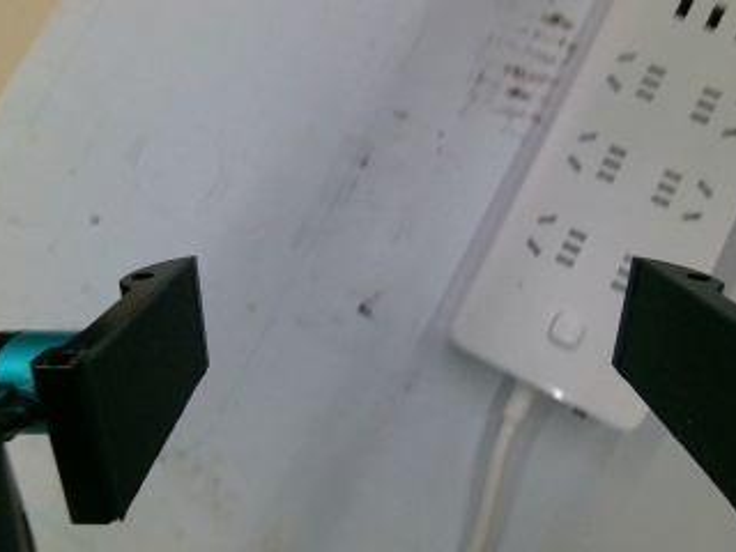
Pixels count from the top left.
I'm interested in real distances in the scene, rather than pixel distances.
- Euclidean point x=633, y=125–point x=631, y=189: 0.03 m
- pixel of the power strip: x=638, y=162
